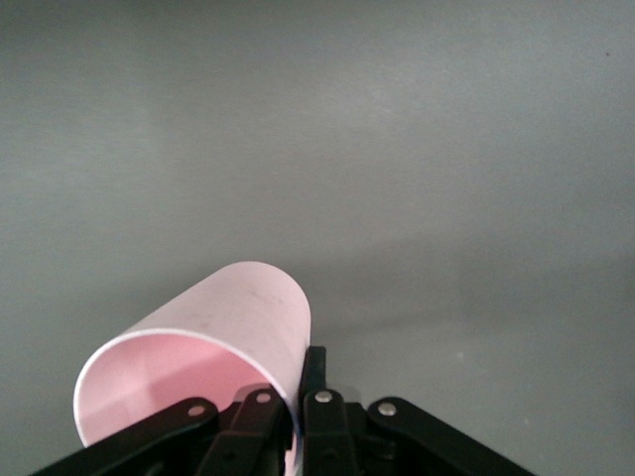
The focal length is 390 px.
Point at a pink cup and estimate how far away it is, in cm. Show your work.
Location: (234, 332)
Edge pixels: (104, 344), (300, 372)
Size in pixels = sqrt((300 - 104)**2 + (372 - 344)**2) = 198 px
Real size ~ 6.2 cm
Depth = focal length * real size / size in pixels = 390 * 6.2 / 198 = 12.2 cm
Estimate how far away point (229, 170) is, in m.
0.292
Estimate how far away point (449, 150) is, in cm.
28.9
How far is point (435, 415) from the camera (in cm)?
32.3
